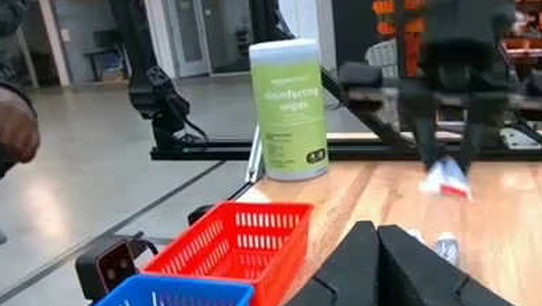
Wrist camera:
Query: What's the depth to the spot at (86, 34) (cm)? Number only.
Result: 500.9
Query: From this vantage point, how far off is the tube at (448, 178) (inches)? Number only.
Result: 12.3
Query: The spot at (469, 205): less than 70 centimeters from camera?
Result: Yes
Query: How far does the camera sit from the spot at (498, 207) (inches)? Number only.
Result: 20.6
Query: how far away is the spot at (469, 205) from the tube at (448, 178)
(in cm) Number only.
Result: 26.6
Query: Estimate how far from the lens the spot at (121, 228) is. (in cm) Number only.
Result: 254.4
